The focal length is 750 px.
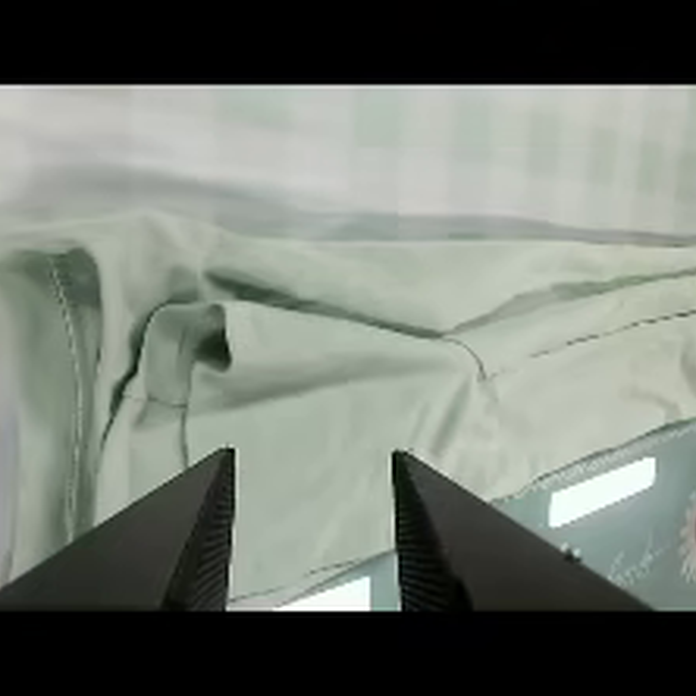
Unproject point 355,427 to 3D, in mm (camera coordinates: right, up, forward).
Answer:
(4, -42, 395)

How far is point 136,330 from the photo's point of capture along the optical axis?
0.980ft

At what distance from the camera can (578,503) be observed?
1.913 feet

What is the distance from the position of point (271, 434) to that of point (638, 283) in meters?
0.374

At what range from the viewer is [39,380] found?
10.78 inches

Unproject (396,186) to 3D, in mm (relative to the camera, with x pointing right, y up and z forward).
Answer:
(25, 83, 390)

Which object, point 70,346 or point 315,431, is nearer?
point 70,346

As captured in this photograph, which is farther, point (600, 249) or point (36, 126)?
point (600, 249)

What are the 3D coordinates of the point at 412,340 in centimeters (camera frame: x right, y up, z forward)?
(3.5, 0.4, 41.6)

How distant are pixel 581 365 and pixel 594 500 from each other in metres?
0.121

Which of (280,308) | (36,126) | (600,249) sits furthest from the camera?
(600,249)

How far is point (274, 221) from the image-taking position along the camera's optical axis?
33.8cm

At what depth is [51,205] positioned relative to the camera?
0.267 metres

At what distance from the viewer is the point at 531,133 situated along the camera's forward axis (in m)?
0.466

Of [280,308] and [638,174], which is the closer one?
[280,308]

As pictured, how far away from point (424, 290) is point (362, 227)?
0.199 feet

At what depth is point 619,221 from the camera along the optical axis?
56.1cm

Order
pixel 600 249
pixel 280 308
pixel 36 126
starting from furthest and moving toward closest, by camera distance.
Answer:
pixel 600 249 > pixel 280 308 > pixel 36 126

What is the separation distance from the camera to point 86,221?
0.277 metres

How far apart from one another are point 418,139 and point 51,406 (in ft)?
0.751

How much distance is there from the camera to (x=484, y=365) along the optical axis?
466mm

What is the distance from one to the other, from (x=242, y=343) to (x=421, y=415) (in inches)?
5.36

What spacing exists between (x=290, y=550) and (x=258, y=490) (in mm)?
41
